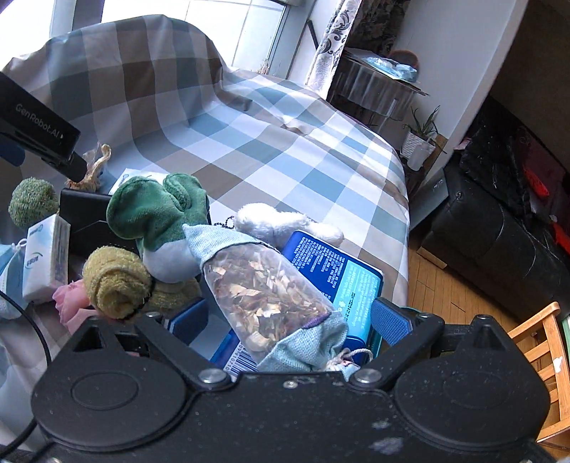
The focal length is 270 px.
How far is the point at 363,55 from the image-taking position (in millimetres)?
759

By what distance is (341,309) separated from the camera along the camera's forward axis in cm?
19.2

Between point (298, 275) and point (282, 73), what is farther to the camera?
point (282, 73)

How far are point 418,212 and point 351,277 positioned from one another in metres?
0.94

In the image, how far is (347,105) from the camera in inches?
35.72

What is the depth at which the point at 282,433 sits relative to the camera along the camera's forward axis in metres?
0.04

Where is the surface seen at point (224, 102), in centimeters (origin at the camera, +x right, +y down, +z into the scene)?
(-14.6, -28.4, 50.9)

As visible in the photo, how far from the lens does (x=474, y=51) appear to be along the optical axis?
72.5 centimetres

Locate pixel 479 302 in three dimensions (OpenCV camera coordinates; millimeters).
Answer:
(841, 302, 953)

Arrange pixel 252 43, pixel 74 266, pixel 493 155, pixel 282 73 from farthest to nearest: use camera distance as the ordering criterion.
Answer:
pixel 252 43, pixel 282 73, pixel 493 155, pixel 74 266

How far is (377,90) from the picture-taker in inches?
30.57

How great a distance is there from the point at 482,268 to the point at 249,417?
1155mm

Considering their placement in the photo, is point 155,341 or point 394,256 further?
point 394,256

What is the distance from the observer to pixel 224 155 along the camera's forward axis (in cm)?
39.8

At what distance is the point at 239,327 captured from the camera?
131 millimetres

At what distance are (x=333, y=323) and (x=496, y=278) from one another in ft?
3.65

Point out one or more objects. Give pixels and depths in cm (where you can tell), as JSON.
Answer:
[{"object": "white plush", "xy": [281, 223], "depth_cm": 24.8}, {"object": "wooden chair", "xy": [553, 346]}, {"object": "black sofa", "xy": [499, 232], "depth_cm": 78.0}, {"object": "rolled yellow towel", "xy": [114, 281], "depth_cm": 14.1}, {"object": "green plush", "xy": [157, 214], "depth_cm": 14.9}, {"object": "blue box", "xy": [342, 278], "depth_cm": 21.5}]

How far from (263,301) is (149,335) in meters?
0.07
